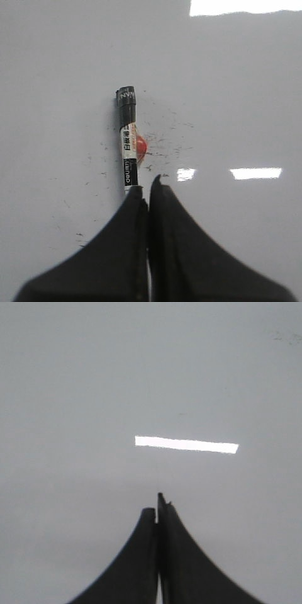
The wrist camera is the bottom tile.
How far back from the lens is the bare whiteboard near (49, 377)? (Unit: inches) 12.9 in
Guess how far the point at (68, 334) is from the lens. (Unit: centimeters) 33.0 cm
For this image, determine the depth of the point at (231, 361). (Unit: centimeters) 32.6 cm
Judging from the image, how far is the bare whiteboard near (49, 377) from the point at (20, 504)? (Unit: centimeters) 13.7 cm
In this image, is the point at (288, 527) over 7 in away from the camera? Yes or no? yes
